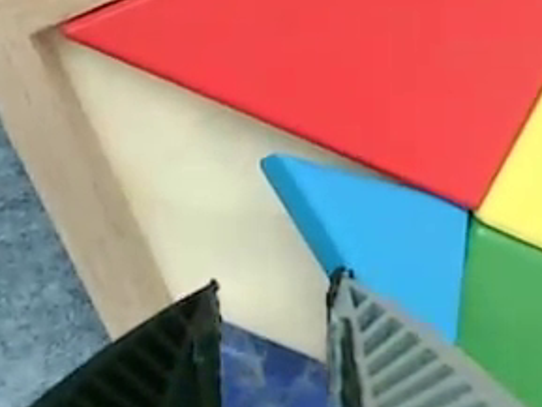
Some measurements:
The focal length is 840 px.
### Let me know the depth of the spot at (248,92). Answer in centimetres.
12.5 centimetres, roughly.

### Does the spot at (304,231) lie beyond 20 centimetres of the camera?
No

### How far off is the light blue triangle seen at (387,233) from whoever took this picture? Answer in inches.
5.2 inches.

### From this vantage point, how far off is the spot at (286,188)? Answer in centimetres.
I'd estimate 13.3 centimetres.

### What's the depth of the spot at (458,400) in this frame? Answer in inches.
That's 4.0 inches.

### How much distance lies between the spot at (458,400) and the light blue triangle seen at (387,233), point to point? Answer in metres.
About 0.036 metres.

